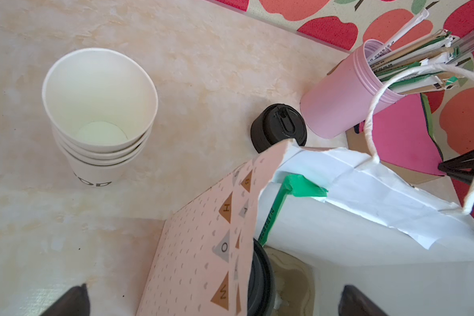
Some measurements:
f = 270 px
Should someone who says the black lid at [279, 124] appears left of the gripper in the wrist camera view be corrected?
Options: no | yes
yes
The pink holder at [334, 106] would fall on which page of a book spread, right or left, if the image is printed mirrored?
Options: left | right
left
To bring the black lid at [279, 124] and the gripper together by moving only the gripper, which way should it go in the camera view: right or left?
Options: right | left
right
